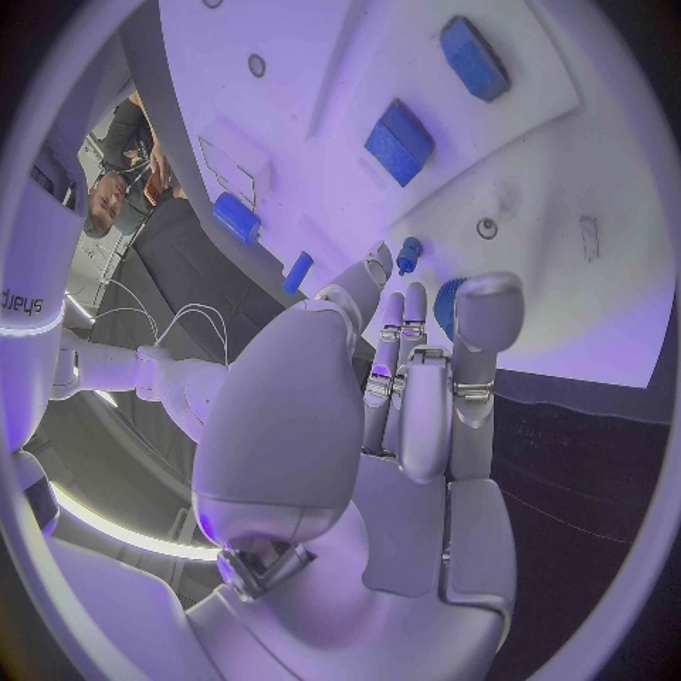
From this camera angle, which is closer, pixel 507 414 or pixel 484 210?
pixel 484 210

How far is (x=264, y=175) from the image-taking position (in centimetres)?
13.5

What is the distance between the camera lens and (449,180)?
6.6 cm

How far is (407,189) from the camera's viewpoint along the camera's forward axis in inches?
3.32

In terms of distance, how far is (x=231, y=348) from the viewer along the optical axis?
1.092 meters

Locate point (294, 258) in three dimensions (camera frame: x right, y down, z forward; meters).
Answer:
(-0.068, -0.092, 0.253)

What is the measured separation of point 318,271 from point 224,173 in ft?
0.458

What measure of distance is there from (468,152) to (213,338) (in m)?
1.286

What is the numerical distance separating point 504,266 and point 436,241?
0.042 m

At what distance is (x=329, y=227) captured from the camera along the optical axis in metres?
0.156

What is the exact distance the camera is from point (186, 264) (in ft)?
3.427

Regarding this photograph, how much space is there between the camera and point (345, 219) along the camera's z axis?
13.7 centimetres

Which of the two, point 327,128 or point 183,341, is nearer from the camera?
point 327,128

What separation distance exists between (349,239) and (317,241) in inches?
1.93

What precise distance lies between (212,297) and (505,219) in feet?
4.612

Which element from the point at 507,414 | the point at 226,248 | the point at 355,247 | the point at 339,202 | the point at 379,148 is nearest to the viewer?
the point at 379,148

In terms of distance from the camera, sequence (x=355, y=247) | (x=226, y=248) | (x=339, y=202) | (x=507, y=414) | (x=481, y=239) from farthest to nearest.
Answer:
(x=226, y=248)
(x=507, y=414)
(x=355, y=247)
(x=339, y=202)
(x=481, y=239)

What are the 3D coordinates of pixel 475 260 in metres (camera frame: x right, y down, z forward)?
(0.076, -0.038, 0.091)

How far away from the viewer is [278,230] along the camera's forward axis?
22.1 cm

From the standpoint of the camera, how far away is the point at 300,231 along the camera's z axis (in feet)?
0.630

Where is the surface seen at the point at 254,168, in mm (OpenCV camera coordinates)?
(-72, -113, 122)

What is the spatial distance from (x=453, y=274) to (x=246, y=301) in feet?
4.220

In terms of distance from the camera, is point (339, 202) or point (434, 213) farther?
point (339, 202)
